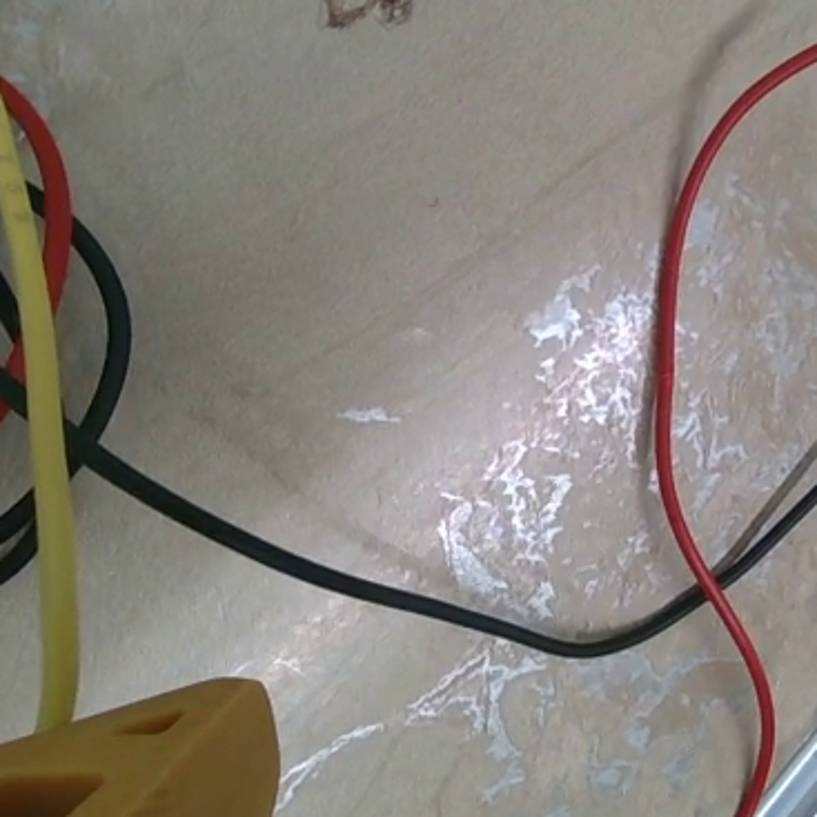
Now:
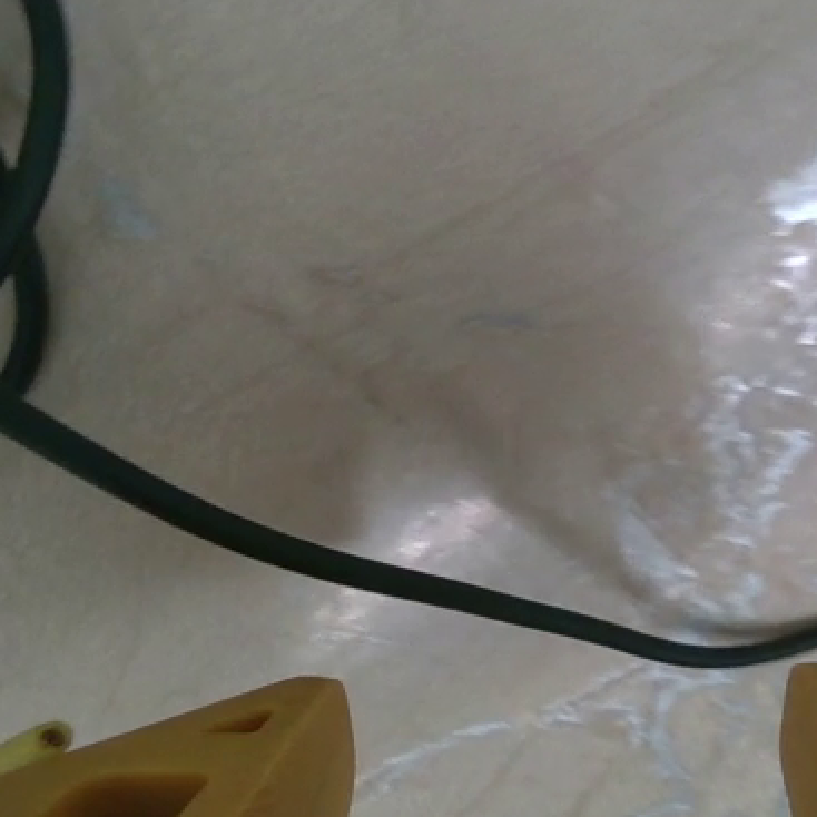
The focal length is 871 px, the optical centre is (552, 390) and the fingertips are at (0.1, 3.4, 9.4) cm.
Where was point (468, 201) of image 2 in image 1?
[338, 336]
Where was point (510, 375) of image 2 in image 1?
[371, 450]
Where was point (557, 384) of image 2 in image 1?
[402, 454]
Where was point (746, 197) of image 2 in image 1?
[513, 324]
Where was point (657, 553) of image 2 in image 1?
[479, 572]
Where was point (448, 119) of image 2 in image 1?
[323, 284]
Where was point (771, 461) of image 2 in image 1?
[548, 498]
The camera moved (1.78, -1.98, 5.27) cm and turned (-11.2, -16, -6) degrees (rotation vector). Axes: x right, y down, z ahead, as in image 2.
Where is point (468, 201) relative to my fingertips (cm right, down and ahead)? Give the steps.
Match in image 1: (338, 336)
Lens distortion: small
With the camera's turn undone = (338, 336) rotated by (11.2, 16, 6) degrees = (599, 154)
Shift in x = 599 - 468 = 131 px
Pixels from centre = 599 - 552 = 47 px
Depth = (focal length × move right - pixels from centre × move ahead) / shift = (871 × 1.78 - 47 × 5.27) / 131 = (1550.38 - 247.69) / 131 = 1302.69 / 131 = 9.9 cm
Right of the camera = (x - centre x) × depth / focal length = (468 - 552) × 9.9 / 871 = -1.0 cm
Down from the camera = (y - centre y) × depth / focal length = (201 - 390) × 9.9 / 871 = -2.1 cm
Offset = (right, down, depth) - fingertips = (-1.0, -2.1, 9.9) - (0.1, 3.4, 9.4) = (-1.1, -5.5, 0.5) cm
Is that point where the fingertips would close? no
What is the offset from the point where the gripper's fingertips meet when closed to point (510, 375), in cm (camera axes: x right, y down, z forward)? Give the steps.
Match in image 1: (371, 450)
Lens distortion: small
With the camera's turn undone = (371, 450) rotated by (11.2, 16, 6) degrees = (621, 272)
Shift in x = 621 - 510 = 111 px
Pixels from centre = 621 - 552 = 69 px
Depth = (focal length × move right - pixels from centre × move ahead) / shift = (871 × 1.78 - 69 × 5.27) / 111 = (1550.38 - 363.63) / 111 = 1186.75 / 111 = 10.7 cm
Right of the camera = (x - centre x) × depth / focal length = (510 - 552) × 10.7 / 871 = -0.5 cm
Down from the camera = (y - centre y) × depth / focal length = (375 - 390) × 10.7 / 871 = -0.2 cm
Offset = (right, down, depth) - fingertips = (-0.5, -0.2, 10.7) - (0.1, 3.4, 9.4) = (-0.6, -3.6, 1.3) cm
Is that point where the fingertips would close? no
